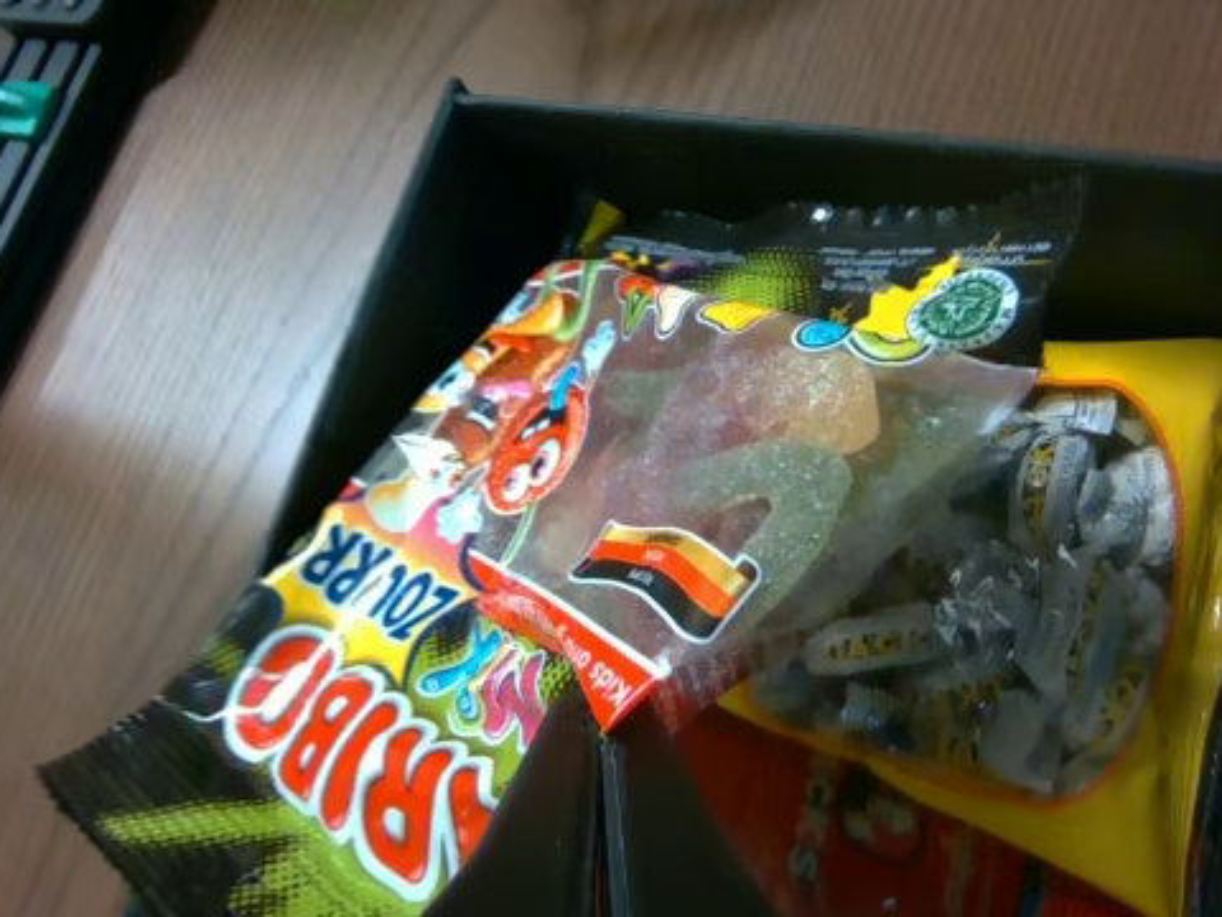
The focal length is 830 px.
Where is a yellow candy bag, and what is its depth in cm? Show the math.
Position in the image: (1039, 727)
Endpoints: (949, 814), (1179, 342)
Size in the image = sqrt((1179 - 949)^2 + (814 - 342)^2) = 525 px
Physical size: about 10.2 cm
Distance from the camera = focal length * physical size / size in the image = 830 * 10.2 / 525 = 16.1 cm
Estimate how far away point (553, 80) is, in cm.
26.8
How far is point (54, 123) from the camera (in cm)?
31.8
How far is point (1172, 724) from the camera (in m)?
0.152
